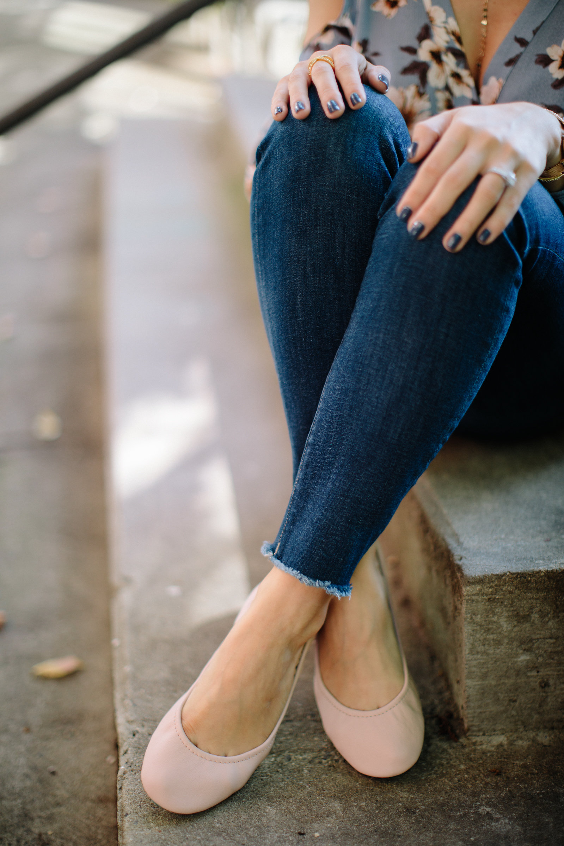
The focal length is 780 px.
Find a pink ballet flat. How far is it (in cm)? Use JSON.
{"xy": [195, 766], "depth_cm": 61.9}
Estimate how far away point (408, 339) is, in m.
0.564
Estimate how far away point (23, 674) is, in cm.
85.4
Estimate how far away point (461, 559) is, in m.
0.675
